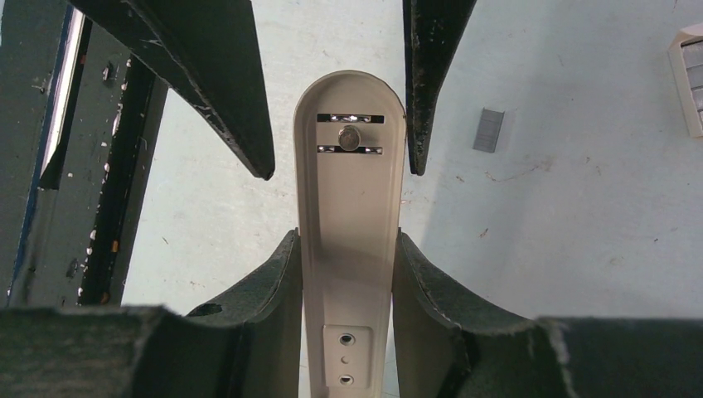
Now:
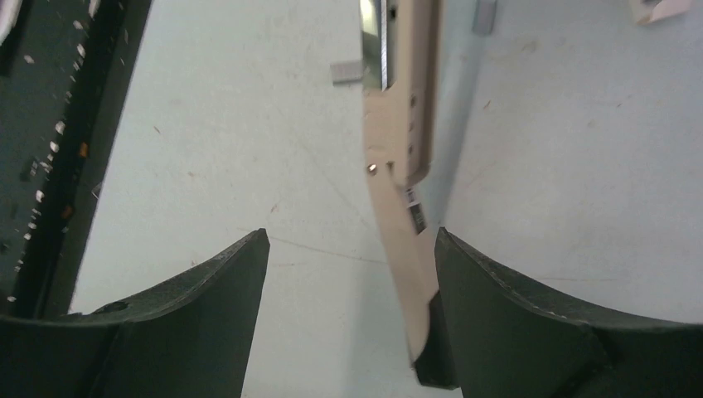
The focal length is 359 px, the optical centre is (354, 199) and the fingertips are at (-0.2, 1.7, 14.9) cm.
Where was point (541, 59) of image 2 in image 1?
[557, 180]
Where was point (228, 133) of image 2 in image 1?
[223, 247]
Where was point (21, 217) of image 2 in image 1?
[68, 304]
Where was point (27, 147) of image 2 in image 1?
[71, 250]
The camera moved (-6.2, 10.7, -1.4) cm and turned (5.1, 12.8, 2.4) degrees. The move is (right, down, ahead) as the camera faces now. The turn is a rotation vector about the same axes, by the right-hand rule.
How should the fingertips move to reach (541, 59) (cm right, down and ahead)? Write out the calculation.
Same point in image 1: (557, 180)
Lens distortion: small
Without the rotation = (557, 180) rotated by (-5.1, -12.8, -2.4) degrees = (461, 206)
Disparity in y = 206 - 59 = 147 px
Pixels from centre = 206 - 199 = 7 px
Depth = (focal length * move down - pixels from centre * move ahead) / disparity = (359 * 10.7 - 7 * (-1.4)) / 147 = (3841.3 - (-9.8)) / 147 = 3851.1 / 147 = 26.2 cm
Right of the camera: about 13.8 cm
Down from the camera: about -10.3 cm
From the fingertips = (right, down, depth) - fingertips = (13.8, -10.3, 26.2) - (-0.2, 1.7, 14.9) = (14.0, -12.0, 11.3) cm
Is that point where the fingertips would close? no
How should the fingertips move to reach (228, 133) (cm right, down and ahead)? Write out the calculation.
Same point in image 1: (223, 247)
Lens distortion: small
Without the rotation = (223, 247) rotated by (-5.1, -12.8, -2.4) degrees = (122, 296)
Disparity in y = 296 - 133 = 163 px
Pixels from centre = 296 - 199 = 97 px
Depth = (focal length * move down - pixels from centre * move ahead) / disparity = (359 * 10.7 - 97 * (-1.4)) / 163 = (3841.3 - (-135.8)) / 163 = 3977.1 / 163 = 24.4 cm
Right of the camera = (x - centre x) * depth / focal length = (228 - 354) * 24.4 / 359 = -8.6 cm
Down from the camera = (y - centre y) * depth / focal length = (133 - 199) * 24.4 / 359 = -4.5 cm
From the fingertips = (right, down, depth) - fingertips = (-8.6, -4.5, 24.4) - (-0.2, 1.7, 14.9) = (-8.4, -6.2, 9.5) cm
Is that point where the fingertips would close? no
